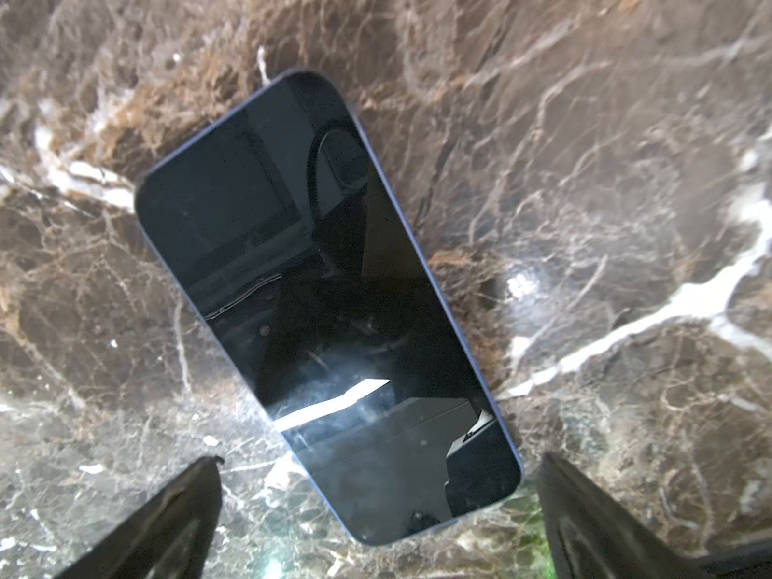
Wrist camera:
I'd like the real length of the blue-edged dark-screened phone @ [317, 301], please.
It comes to about 14.7 cm.

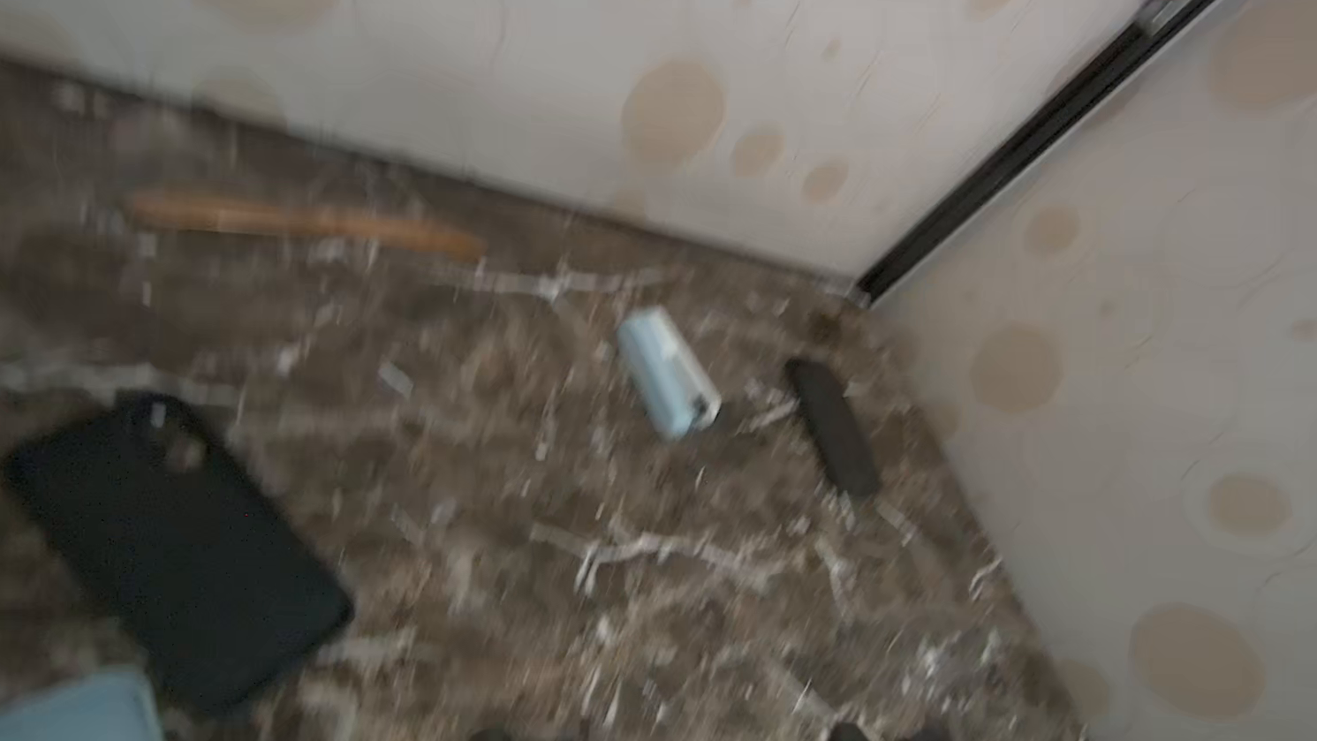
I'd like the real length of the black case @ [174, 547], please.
It comes to about 15.1 cm.

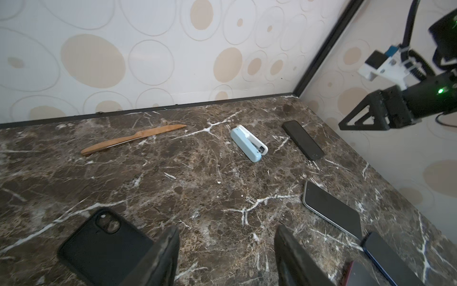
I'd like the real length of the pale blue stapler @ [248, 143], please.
It comes to about 10.2 cm.

